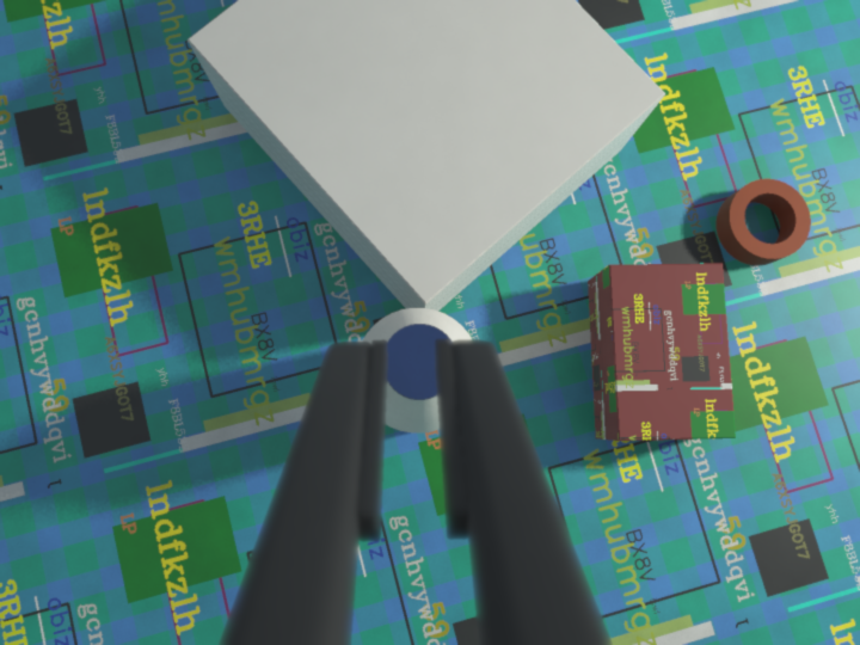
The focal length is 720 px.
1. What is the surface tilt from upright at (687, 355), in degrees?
90
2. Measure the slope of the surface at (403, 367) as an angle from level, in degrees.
0
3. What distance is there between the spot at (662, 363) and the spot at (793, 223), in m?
0.135
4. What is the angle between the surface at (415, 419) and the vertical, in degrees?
27
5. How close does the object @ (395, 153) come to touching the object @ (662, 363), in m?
0.047
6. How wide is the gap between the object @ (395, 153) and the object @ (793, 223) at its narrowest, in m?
0.073
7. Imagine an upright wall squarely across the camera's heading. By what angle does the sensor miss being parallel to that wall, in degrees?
82
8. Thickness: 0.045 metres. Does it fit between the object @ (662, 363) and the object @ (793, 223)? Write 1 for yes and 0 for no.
0
